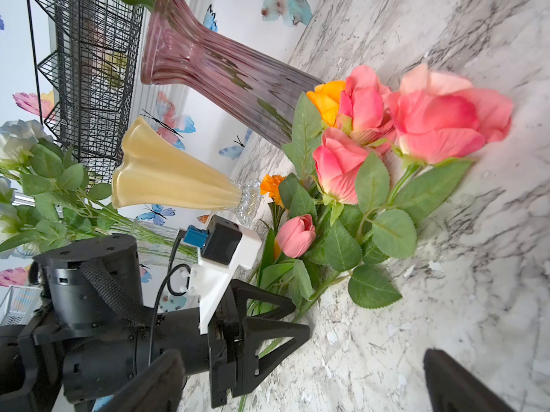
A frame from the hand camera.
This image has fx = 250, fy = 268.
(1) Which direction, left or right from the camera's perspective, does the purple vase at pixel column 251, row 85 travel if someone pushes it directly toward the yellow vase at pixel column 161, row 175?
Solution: left
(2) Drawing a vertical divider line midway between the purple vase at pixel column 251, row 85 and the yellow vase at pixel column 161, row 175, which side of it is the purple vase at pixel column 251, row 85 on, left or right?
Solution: right
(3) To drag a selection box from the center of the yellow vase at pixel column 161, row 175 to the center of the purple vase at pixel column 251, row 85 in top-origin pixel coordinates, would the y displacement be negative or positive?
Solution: negative
